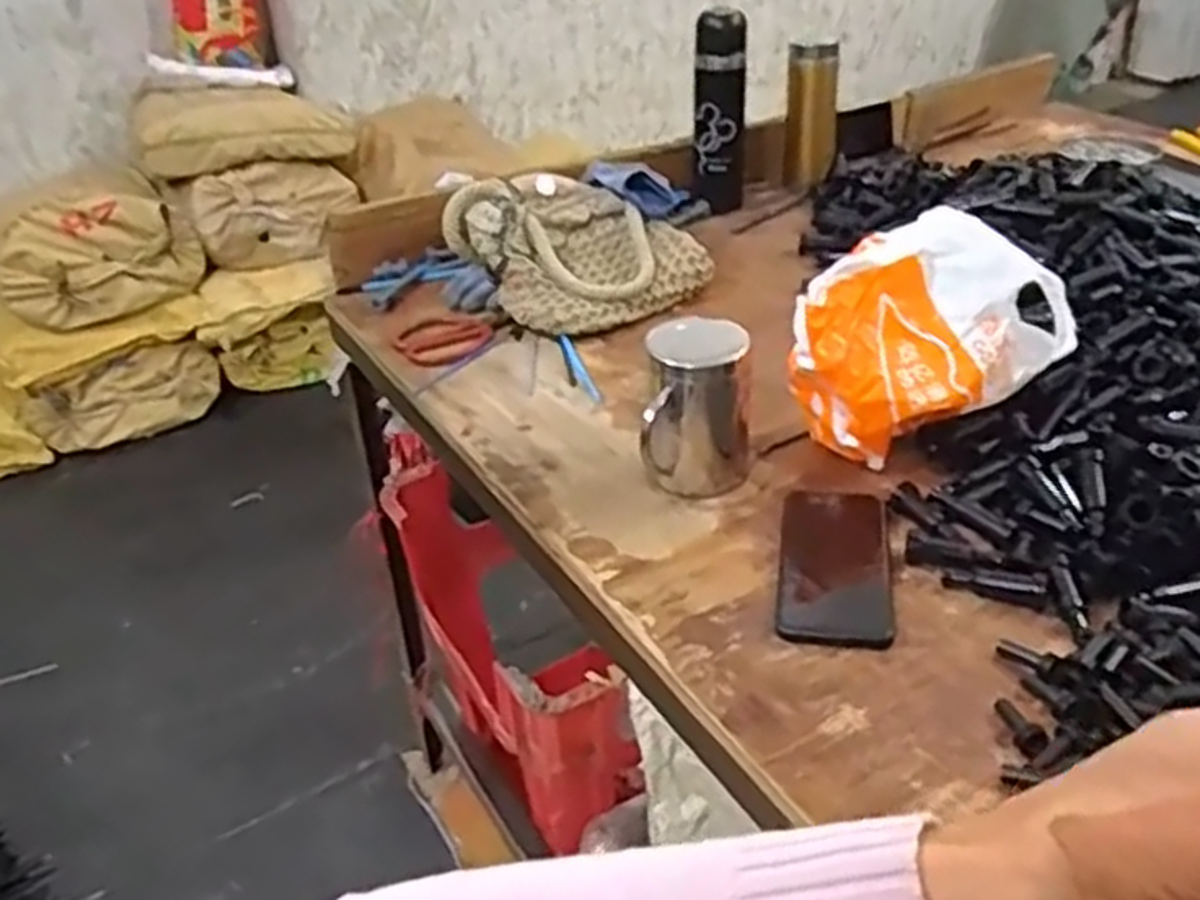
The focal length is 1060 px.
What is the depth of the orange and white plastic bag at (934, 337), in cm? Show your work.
Opposite edges: (804, 419), (1058, 277)
True span ≈ 22.4 cm
Apparent span = √((1058 − 804)² + (419 − 277)²) = 291 px
Distance = focal length × true span / apparent span = 1060 × 22.4 / 291 = 81.6 cm
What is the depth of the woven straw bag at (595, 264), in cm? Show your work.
Opposite edges: (451, 194), (668, 309)
True span ≈ 25.9 cm
Apparent span = √((668 − 451)² + (309 − 194)²) = 246 px
Distance = focal length × true span / apparent span = 1060 × 25.9 / 246 = 111.6 cm
